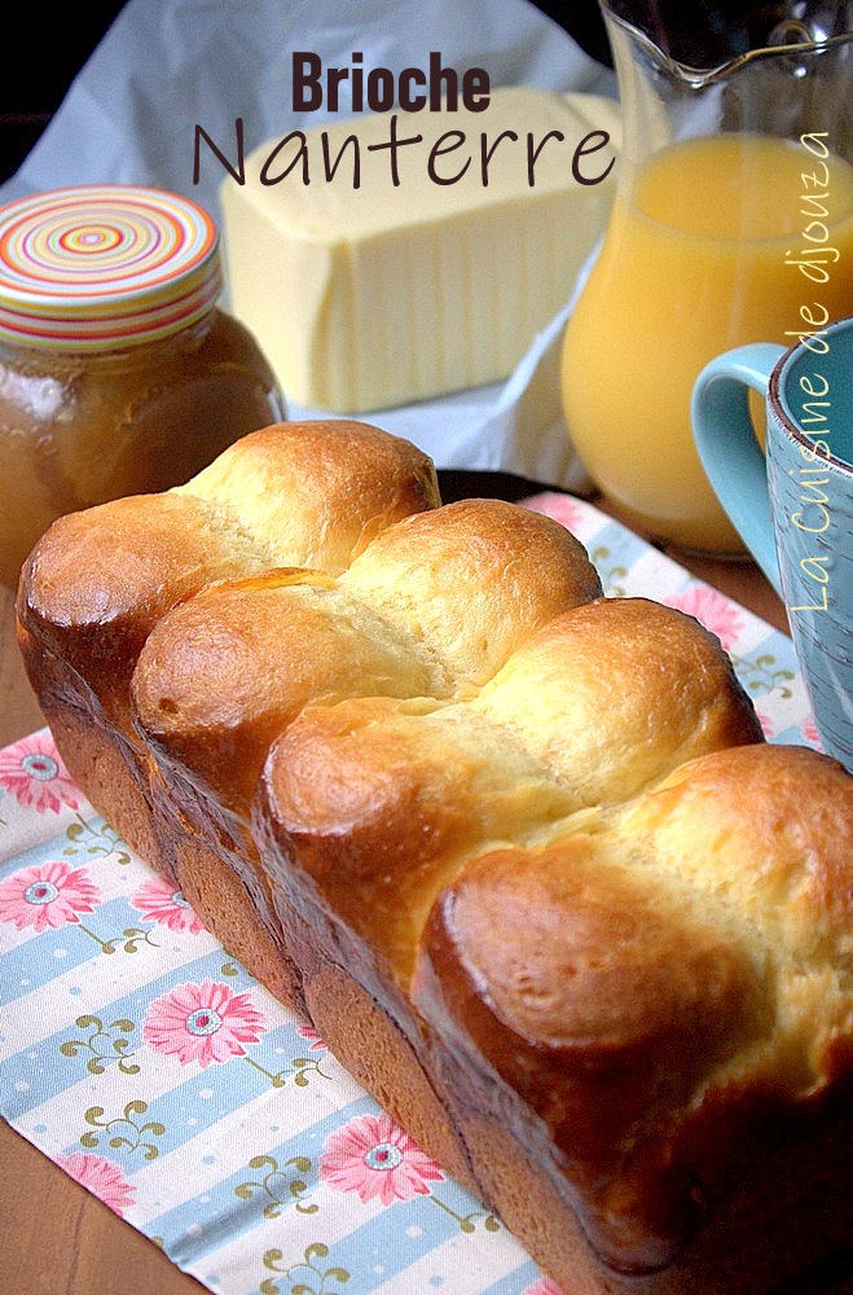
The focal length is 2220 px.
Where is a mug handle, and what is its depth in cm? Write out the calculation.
Location: (738, 446)
Endpoints: (725, 352), (779, 593)
Apparent size = √((779 - 725)² + (593 - 352)²) = 247 px
Real size ≈ 6.0 cm
Depth = focal length × real size / apparent size = 2220 × 6.0 / 247 = 53.9 cm
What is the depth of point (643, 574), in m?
0.59
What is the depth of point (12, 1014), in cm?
47.4
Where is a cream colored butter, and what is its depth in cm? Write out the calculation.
Location: (414, 246)
Endpoints: (243, 320), (616, 153)
Apparent size = √((616 - 243)² + (320 - 153)²) = 409 px
Real size ≈ 13.0 cm
Depth = focal length × real size / apparent size = 2220 × 13.0 / 409 = 70.6 cm
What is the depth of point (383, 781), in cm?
41.3
